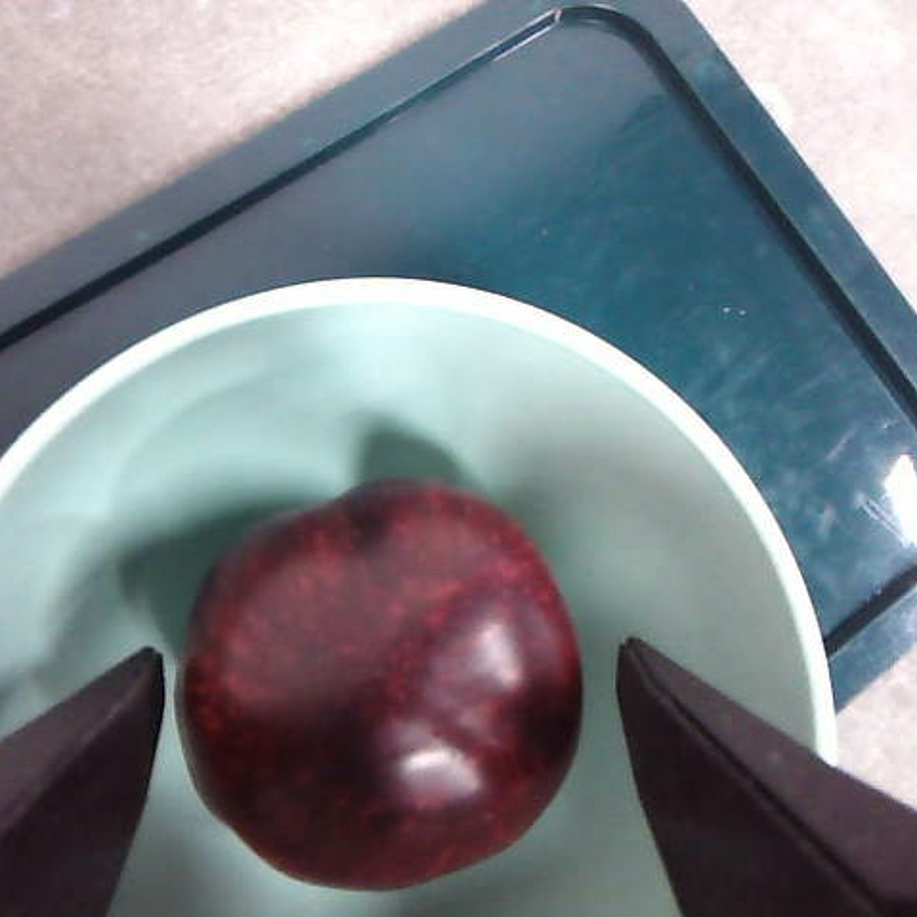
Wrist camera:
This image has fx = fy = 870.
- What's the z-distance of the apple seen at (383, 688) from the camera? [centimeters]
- Roughly 11.0 cm
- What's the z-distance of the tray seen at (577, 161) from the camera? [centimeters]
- Roughly 19.2 cm
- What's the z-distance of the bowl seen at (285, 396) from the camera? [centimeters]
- Roughly 14.5 cm
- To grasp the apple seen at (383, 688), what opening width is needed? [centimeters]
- Roughly 5.6 cm
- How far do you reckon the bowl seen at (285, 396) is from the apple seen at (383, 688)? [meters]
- Roughly 0.055 m
